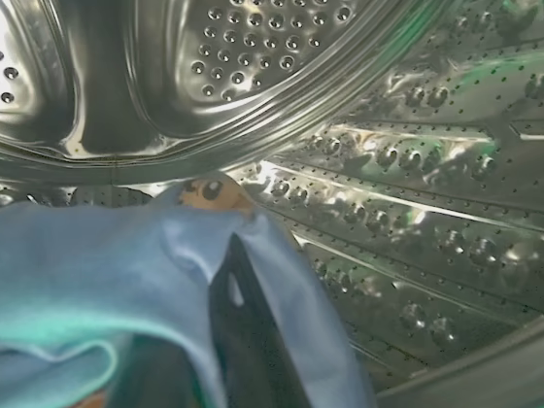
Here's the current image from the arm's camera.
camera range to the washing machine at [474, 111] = 25.2 cm
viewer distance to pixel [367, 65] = 29.7 cm
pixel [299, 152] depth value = 32.4 cm
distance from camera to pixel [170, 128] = 32.6 cm
